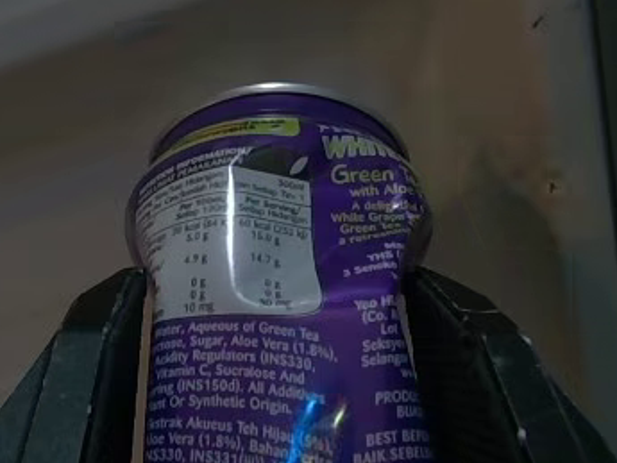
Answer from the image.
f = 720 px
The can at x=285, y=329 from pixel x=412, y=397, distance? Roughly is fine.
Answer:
18 mm
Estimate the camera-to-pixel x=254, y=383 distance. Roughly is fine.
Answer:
84 mm
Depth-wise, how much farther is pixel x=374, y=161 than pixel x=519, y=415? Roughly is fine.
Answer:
32 mm
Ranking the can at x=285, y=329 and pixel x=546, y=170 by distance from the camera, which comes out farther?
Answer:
pixel x=546, y=170
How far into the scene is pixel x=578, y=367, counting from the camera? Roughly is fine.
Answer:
163 mm
